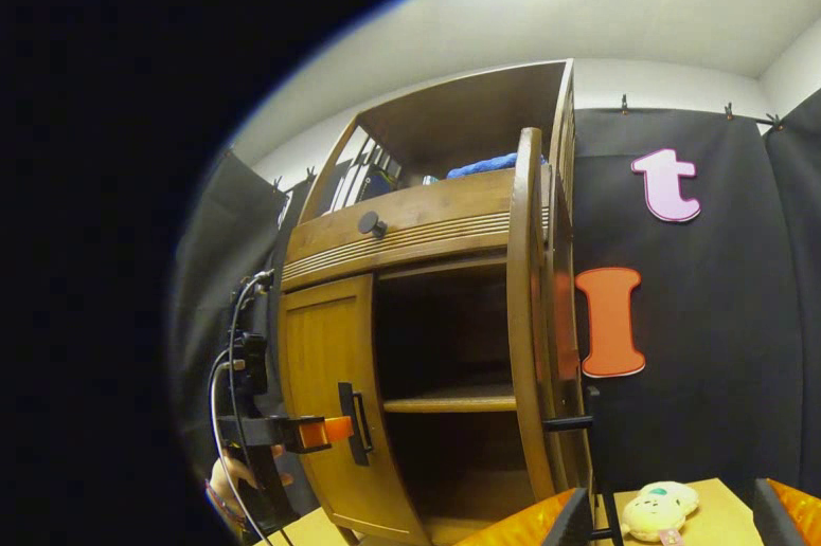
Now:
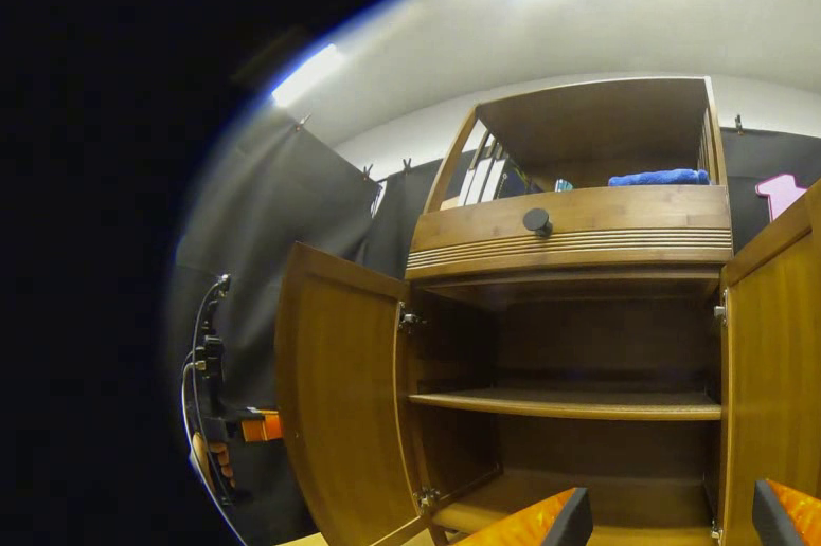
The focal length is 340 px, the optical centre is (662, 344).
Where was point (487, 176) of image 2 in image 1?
[353, 181]
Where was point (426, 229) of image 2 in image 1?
[297, 240]
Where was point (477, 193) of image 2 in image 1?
[343, 199]
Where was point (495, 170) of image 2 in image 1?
[360, 176]
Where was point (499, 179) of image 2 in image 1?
[362, 184]
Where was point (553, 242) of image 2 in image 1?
[386, 242]
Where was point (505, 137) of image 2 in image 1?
[385, 139]
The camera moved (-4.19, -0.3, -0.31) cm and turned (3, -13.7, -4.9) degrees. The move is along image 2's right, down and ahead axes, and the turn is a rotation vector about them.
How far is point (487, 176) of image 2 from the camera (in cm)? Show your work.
Same point in image 1: (353, 181)
Lens distortion: too large to triangulate
Estimated depth ≈ 18.4 cm
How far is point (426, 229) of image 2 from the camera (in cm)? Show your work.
Same point in image 1: (297, 240)
Lens distortion: too large to triangulate
Estimated depth ≈ 15.0 cm
